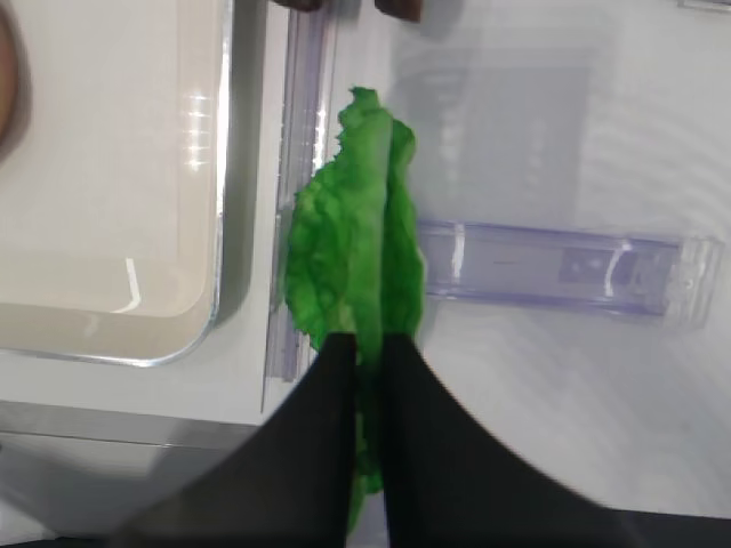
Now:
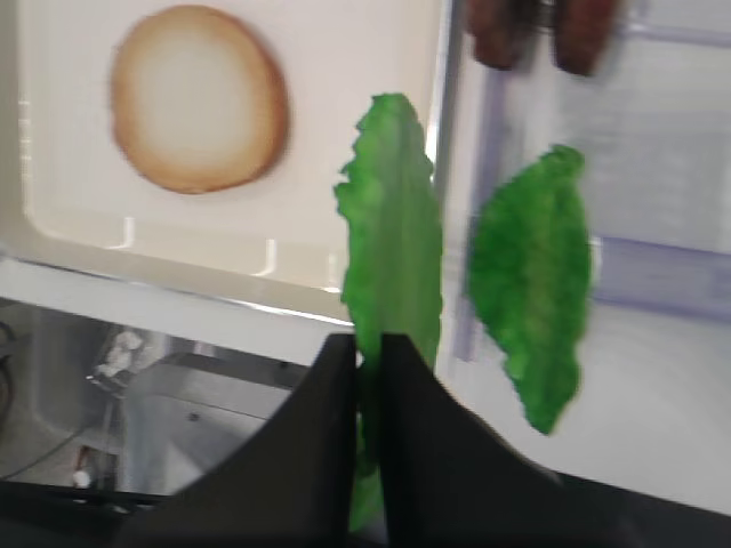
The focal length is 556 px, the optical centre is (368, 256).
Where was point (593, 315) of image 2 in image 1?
[436, 315]
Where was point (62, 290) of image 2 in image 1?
out of view
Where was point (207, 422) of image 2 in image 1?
[22, 452]
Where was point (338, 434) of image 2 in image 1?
on the gripper
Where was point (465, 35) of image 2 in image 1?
out of view
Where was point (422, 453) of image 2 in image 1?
on the gripper
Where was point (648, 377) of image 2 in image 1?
[500, 375]
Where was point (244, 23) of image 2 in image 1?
out of view
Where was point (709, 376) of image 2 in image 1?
[564, 367]
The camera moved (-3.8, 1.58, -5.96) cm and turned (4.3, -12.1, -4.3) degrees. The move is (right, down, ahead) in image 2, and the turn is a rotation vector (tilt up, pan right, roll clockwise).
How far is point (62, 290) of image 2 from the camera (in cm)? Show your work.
Match in image 1: out of view, so can't triangulate
Depth by eye ≈ 35.0 cm
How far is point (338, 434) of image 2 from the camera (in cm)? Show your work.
Match in image 1: it moves with the camera, so can't triangulate
Depth by eye ≈ 8.0 cm
